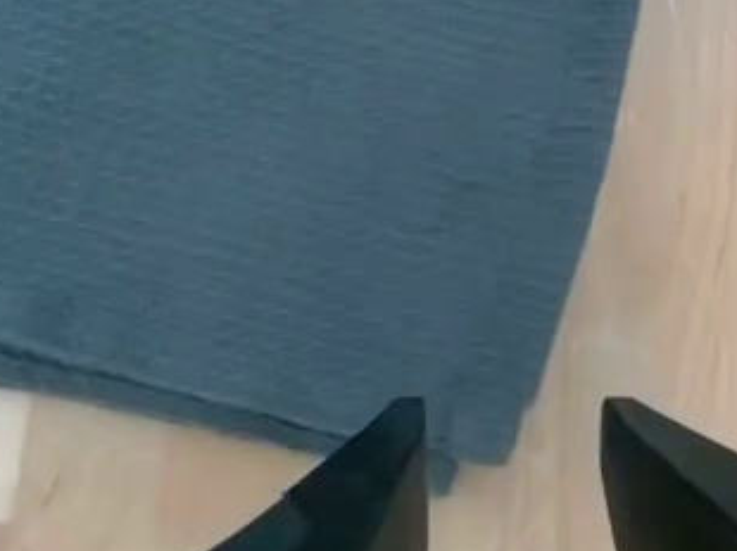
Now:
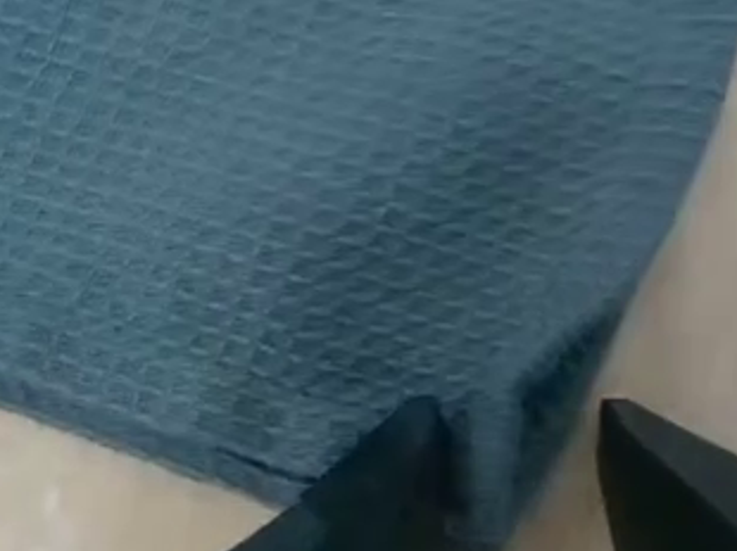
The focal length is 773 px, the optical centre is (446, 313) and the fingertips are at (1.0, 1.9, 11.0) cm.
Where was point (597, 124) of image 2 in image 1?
[525, 158]
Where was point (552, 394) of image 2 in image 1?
[518, 364]
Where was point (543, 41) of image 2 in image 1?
[478, 95]
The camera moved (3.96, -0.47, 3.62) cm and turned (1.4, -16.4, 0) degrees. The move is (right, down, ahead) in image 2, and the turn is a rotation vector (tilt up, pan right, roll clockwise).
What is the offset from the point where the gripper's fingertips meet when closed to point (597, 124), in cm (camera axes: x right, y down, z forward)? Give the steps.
In image 1: (525, 158)
Lens distortion: small
Corrected for the turn = (525, 158) rotated by (-1.4, 16.4, 0) degrees = (761, 167)
Parallax in x = 761 - 597 = 164 px
Pixels from centre = 761 - 446 = 315 px
Depth = (focal length * move right - pixels from centre * move ahead) / parallax = (773 * 3.96 - 315 * 3.62) / 164 = (3061.08 - 1140.3) / 164 = 1920.78 / 164 = 11.7 cm
Right of the camera = (x - centre x) * depth / focal length = (597 - 446) * 11.7 / 773 = 2.3 cm
Down from the camera = (y - centre y) * depth / focal length = (124 - 313) * 11.7 / 773 = -2.9 cm
Offset = (right, down, depth) - fingertips = (2.3, -2.9, 11.7) - (1.0, 1.9, 11.0) = (1.3, -4.8, 0.7) cm
Would the fingertips close on that exact spot? no
